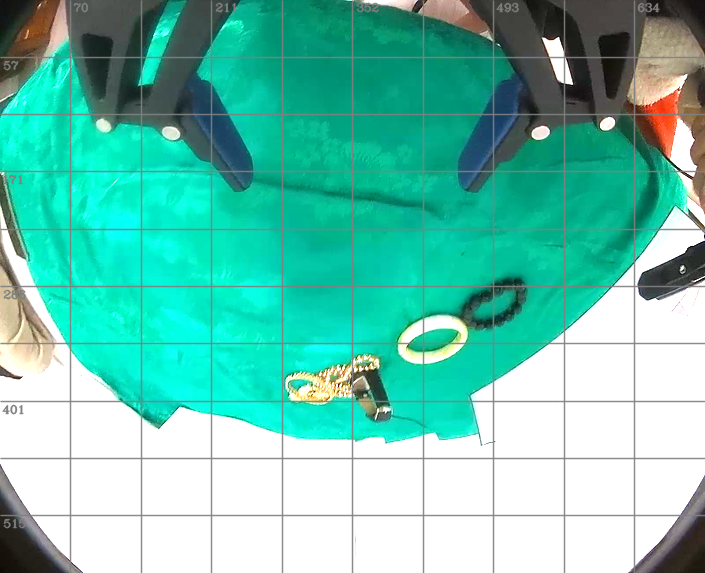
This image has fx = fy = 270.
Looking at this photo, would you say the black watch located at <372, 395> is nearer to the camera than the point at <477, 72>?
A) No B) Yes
A
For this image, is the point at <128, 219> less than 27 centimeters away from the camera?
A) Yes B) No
A
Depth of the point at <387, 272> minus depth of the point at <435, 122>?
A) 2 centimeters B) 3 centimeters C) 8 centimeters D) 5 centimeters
C
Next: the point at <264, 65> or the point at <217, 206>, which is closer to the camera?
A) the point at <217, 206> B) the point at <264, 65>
B
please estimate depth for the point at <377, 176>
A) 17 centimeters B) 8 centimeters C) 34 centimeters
A
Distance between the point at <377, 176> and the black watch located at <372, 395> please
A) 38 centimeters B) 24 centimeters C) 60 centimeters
B
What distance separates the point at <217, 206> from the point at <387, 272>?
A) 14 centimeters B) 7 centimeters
A
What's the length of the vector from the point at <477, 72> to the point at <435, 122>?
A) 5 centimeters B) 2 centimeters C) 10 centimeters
A
